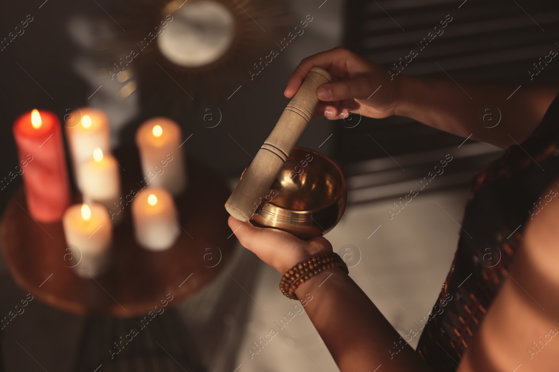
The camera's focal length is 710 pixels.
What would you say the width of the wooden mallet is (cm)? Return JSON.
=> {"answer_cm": 2.6}
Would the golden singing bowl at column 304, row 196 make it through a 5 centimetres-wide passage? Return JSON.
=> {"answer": false}
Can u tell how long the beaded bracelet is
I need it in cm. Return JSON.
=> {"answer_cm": 6.4}
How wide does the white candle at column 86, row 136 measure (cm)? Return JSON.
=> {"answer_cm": 5.8}
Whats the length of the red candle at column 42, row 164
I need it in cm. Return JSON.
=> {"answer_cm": 13.6}
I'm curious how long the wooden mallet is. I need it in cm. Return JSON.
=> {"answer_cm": 16.5}
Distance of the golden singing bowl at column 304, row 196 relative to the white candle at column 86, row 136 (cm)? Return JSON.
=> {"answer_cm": 32.7}
